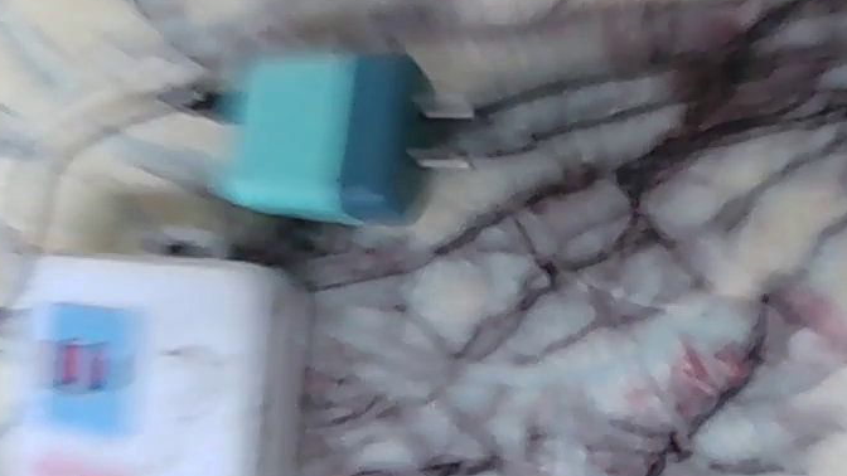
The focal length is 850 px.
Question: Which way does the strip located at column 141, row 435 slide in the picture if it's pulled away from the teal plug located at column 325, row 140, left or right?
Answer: Left.

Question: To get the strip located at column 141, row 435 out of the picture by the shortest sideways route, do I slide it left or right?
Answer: Left.

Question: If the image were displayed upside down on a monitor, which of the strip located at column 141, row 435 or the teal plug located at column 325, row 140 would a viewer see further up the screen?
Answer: The strip.

